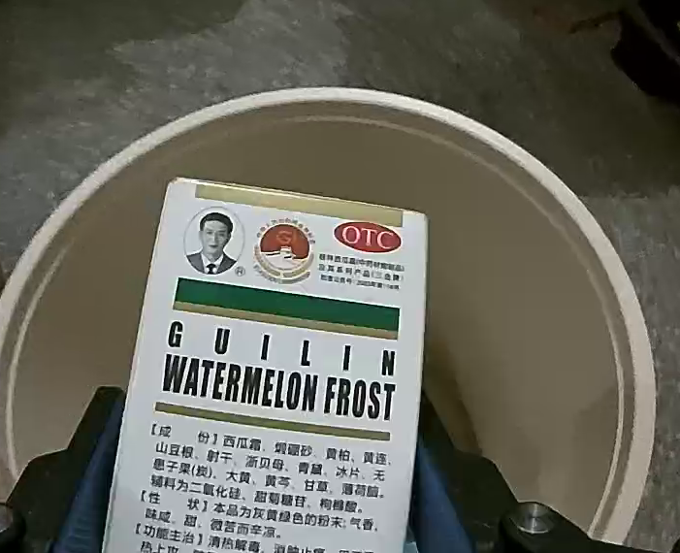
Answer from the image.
1. How much distance separates the camera from the surface at (84, 11) (cm)?
86.0
2. how far the box seen at (265, 467) from the surface at (679, 520)
In cm, please.
59.8
3. What depth would a depth sensor at the camera report for the bucket seen at (585, 232) (cm)?
23.2
4. How much is the distance from the bucket seen at (585, 232) to the surface at (84, 11) (cm)?
91.7
